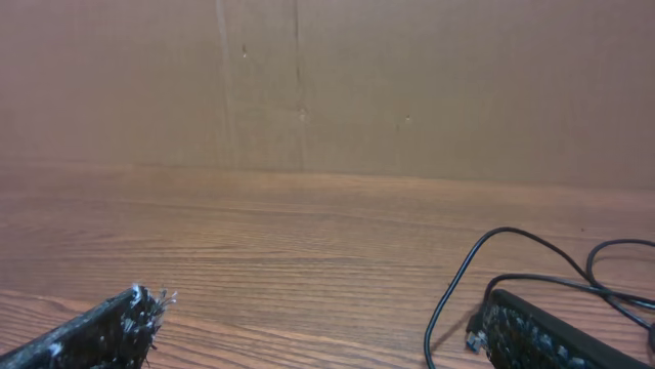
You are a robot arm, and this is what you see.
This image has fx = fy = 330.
Please determine whether the brown cardboard wall at x=328, y=83 is closer to the camera than the surface at x=22, y=283. Reply YES or NO. NO
Between the surface at x=197, y=246 and the surface at x=461, y=148, what's closest to the camera? the surface at x=197, y=246
Estimate depth: the surface at x=100, y=331. 7.1cm
How far into the scene is the surface at x=536, y=324, counting from the camera? 7.4cm
Tell me how far it is between the brown cardboard wall at x=328, y=83 and the surface at x=461, y=148. 26.3cm
Quick one: depth of the surface at x=401, y=192? 57.2cm
Let me know the depth of the surface at x=432, y=207. 52.1cm
